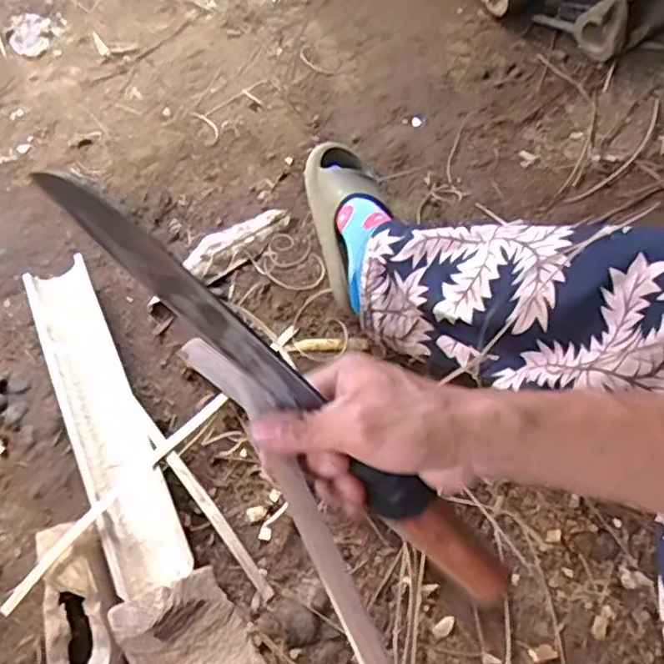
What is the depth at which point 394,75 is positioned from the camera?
1.06 m

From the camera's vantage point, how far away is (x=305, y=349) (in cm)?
82.1

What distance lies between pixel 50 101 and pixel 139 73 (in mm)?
146

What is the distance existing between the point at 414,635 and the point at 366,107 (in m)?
0.75

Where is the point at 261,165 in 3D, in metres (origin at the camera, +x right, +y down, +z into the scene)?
(-0.103, -0.244, 0.979)

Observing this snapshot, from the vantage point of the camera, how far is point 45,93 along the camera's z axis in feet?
3.50

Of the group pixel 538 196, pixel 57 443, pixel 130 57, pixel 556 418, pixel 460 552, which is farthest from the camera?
pixel 130 57

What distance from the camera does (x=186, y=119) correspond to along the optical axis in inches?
40.47

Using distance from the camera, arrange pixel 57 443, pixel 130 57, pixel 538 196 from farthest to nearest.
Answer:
1. pixel 130 57
2. pixel 538 196
3. pixel 57 443

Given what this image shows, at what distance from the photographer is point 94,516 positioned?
2.262 feet

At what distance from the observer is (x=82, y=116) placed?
1040 millimetres

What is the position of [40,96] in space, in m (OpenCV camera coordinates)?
(-0.465, -0.376, 1.066)

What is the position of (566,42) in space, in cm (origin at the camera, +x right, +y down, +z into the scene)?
(37.8, -46.5, 107.7)

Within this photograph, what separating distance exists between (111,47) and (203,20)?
16.0 centimetres

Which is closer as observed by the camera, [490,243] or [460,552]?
[460,552]

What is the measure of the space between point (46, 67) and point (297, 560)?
0.89 m

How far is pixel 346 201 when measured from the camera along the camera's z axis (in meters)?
0.83

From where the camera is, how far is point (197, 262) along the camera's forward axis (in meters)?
0.89

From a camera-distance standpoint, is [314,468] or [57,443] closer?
[314,468]

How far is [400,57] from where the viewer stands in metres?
1.07

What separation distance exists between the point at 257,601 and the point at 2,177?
2.325 feet

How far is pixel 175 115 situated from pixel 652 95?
0.73 meters

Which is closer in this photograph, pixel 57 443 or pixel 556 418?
pixel 556 418
